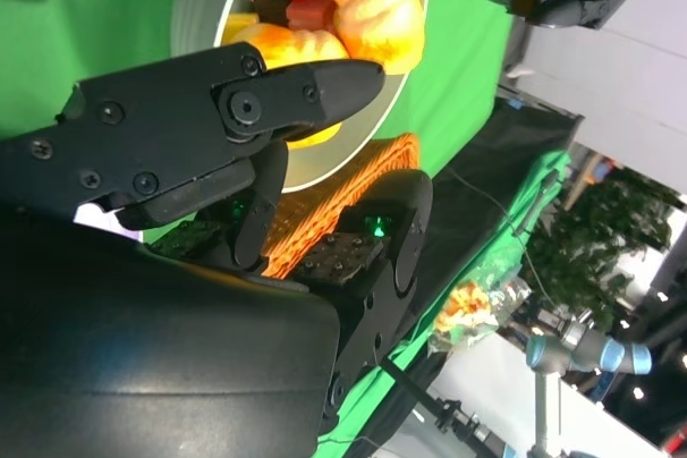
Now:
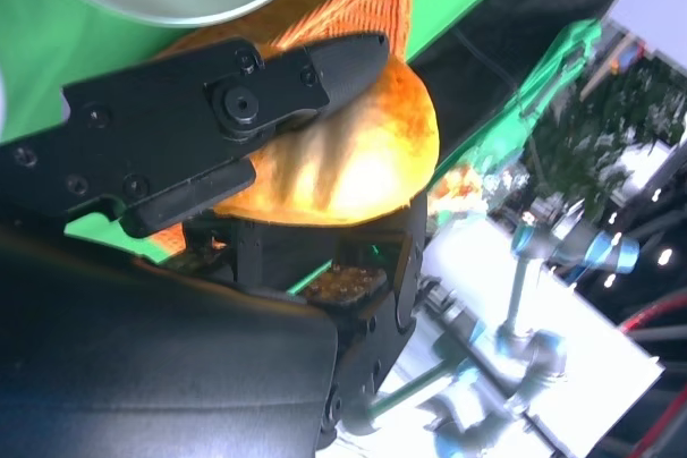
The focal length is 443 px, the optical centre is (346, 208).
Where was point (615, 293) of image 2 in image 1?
[646, 410]
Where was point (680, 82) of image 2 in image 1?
[655, 189]
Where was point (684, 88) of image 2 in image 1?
[660, 197]
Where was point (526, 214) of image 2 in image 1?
[534, 328]
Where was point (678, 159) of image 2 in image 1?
[675, 261]
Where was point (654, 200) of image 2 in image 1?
[662, 305]
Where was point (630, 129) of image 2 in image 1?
[619, 238]
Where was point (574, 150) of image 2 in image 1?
[570, 261]
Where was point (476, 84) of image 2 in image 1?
[470, 211]
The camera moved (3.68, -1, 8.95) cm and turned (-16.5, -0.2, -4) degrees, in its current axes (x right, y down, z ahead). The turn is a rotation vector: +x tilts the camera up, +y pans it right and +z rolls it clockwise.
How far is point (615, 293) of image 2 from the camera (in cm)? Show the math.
In image 1: (646, 410)
Lens distortion: small
Corrected for the turn = (646, 410) rotated by (16.5, 0.2, 4) degrees = (613, 289)
Parallax in y = 289 - 293 = -4 px, too small to triangulate
Depth by eye ≈ 541.5 cm
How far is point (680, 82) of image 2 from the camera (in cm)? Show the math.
In image 1: (655, 189)
Lens distortion: small
Corrected for the turn = (655, 189) rotated by (16.5, 0.2, 4) degrees = (678, 79)
Parallax in y = 79 - 82 = -3 px, too small to triangulate
Depth by eye ≈ 390.1 cm
